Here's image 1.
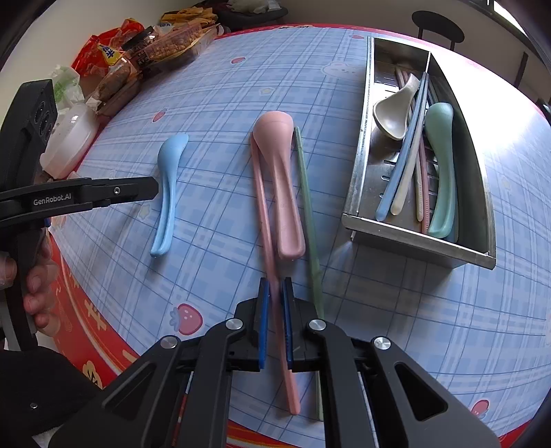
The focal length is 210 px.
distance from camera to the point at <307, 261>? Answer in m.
Around 0.133 meters.

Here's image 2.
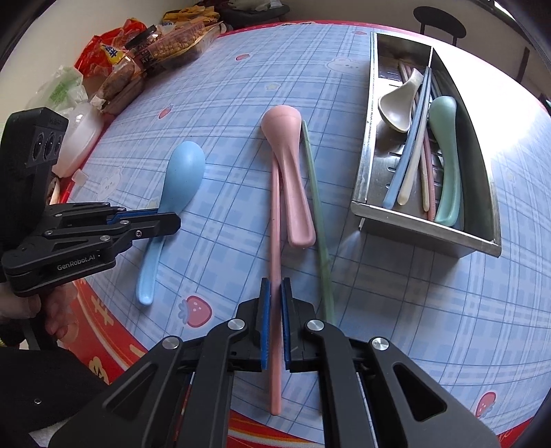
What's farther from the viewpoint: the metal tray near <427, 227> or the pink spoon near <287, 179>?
The pink spoon is further.

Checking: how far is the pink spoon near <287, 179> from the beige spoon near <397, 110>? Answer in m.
About 0.119 meters.

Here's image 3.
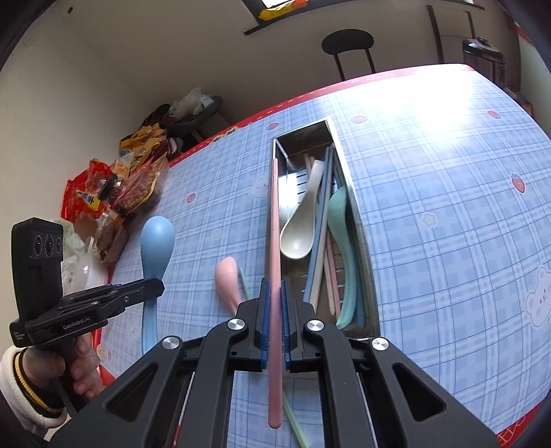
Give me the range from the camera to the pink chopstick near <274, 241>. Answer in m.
Around 0.146 meters.

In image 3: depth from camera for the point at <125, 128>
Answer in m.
Maybe 0.863 meters.

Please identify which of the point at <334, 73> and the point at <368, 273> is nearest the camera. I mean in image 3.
The point at <368, 273> is in front.

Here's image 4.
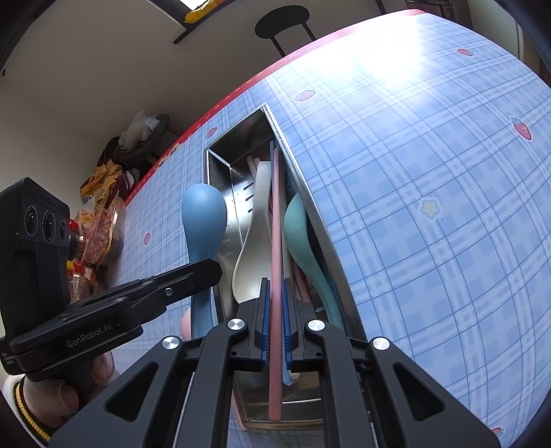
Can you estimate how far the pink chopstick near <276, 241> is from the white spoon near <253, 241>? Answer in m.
Roughly 0.040 meters.

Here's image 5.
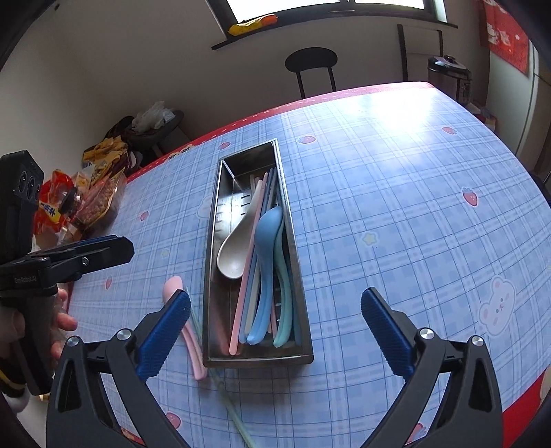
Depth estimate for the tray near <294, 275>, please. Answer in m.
The tray near <294, 275> sits about 0.173 meters away.

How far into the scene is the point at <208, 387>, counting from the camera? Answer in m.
Around 0.172 meters.

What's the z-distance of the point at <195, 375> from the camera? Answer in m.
Its depth is about 0.169 meters.

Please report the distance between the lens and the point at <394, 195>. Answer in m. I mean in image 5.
0.225 meters or so.

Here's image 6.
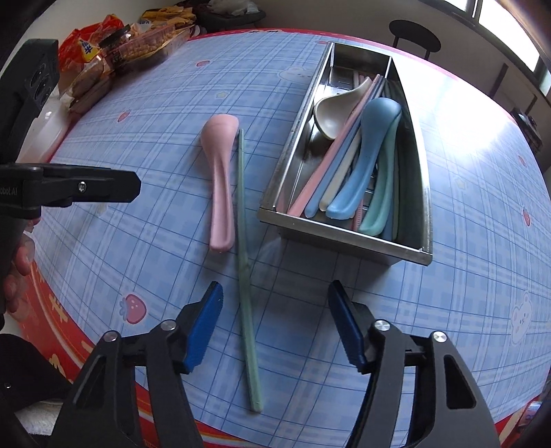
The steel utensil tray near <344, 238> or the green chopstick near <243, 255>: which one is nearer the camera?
Pretty sure it's the steel utensil tray.

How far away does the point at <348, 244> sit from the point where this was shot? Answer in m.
I'd say 0.098 meters.

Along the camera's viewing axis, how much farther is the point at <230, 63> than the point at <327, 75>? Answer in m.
About 0.061 meters further away.

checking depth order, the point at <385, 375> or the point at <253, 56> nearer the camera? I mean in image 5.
The point at <385, 375>, it seems.

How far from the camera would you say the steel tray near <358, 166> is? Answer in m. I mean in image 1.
The depth is 0.104 meters.

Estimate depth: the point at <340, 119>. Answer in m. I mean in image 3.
The point at <340, 119> sits about 0.318 meters away.

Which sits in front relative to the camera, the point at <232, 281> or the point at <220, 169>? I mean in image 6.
Should be the point at <232, 281>.

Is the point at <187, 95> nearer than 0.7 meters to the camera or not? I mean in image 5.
no

